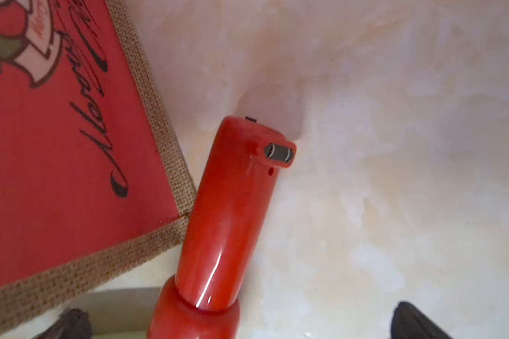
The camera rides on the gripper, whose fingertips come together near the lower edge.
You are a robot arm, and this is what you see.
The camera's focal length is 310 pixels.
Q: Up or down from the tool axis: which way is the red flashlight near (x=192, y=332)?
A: down
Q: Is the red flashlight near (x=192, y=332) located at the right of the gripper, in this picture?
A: nope
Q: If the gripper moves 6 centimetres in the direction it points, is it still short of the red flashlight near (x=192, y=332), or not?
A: nope
